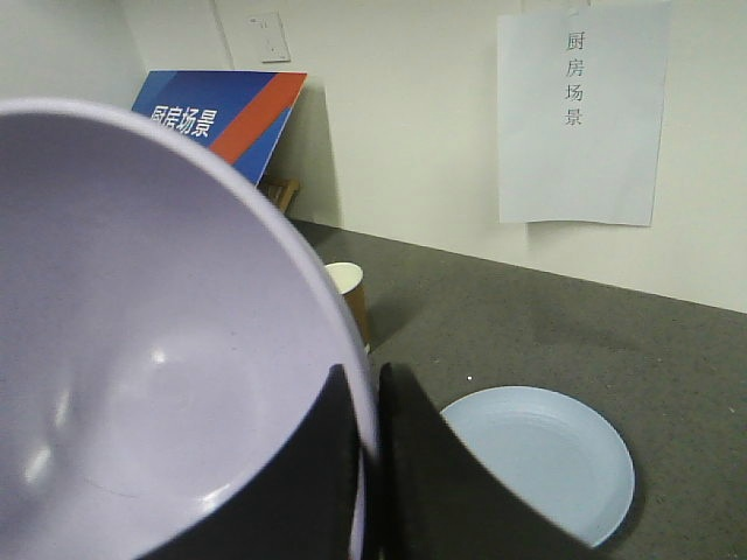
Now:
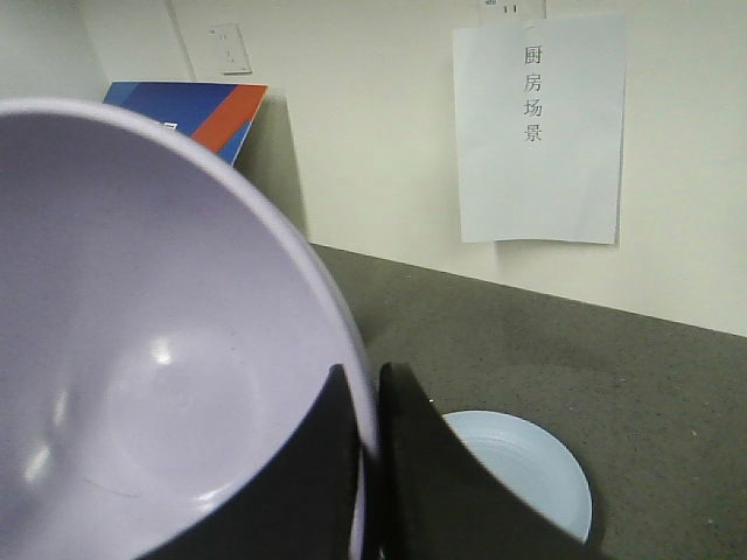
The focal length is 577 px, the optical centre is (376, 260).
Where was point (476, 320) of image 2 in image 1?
[511, 303]
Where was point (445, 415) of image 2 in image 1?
[485, 391]
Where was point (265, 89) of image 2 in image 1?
[305, 76]
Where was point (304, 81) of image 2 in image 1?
[342, 68]
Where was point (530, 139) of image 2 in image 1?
[570, 123]
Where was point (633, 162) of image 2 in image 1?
[673, 147]
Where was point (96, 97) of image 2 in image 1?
[131, 87]
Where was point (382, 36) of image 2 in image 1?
[423, 24]
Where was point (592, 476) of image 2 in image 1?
[632, 448]
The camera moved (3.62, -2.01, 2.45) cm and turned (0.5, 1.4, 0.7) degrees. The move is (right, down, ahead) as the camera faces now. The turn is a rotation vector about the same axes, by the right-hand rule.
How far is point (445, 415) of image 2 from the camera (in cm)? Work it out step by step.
Match in image 1: (485, 391)
Lens distortion: small
Without the rotation = (485, 391) rotated by (-0.5, -1.4, -0.7) degrees = (472, 394)
Parallax in x = 472 - 445 = 27 px
Pixels from centre = 472 - 376 = 96 px
Depth = (focal length * move right - pixels from centre * move ahead) / parallax = (577 * 3.62 - 96 * 2.45) / 27 = (2088.74 - 235.2) / 27 = 1853.54 / 27 = 68.6 cm
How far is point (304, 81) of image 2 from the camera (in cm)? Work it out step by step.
Match in image 1: (342, 68)
Lens distortion: small
Without the rotation = (342, 68) rotated by (-0.5, -1.4, -0.7) degrees = (326, 74)
Parallax in x = 326 - 304 = 22 px
Pixels from centre = 326 - 376 = -50 px
Depth = (focal length * move right - pixels from centre * move ahead) / parallax = (577 * 3.62 - (-50) * 2.45) / 22 = (2088.74 - (-122.5)) / 22 = 2211.24 / 22 = 100.5 cm
